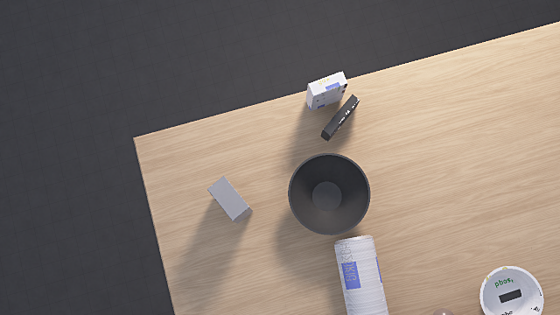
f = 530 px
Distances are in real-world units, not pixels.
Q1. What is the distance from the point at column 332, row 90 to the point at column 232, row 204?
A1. 199 millimetres

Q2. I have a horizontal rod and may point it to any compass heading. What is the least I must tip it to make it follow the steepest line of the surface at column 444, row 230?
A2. 0 deg

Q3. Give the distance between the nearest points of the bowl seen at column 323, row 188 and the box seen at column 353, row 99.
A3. 23 millimetres

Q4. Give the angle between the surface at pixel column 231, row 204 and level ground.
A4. 0 deg

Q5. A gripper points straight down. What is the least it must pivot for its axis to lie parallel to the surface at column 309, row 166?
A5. 36 deg

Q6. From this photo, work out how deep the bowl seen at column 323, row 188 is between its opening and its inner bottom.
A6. 39 millimetres

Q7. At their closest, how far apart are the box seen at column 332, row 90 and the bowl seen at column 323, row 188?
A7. 71 millimetres

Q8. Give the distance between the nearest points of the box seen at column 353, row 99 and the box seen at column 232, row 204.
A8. 143 millimetres

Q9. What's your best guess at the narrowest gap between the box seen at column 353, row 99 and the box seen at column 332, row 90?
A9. 10 millimetres

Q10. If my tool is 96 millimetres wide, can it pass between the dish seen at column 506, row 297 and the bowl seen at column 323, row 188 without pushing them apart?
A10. yes

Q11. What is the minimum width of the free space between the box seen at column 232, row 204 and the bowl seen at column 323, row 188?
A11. 51 millimetres

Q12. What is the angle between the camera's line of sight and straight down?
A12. 10 deg

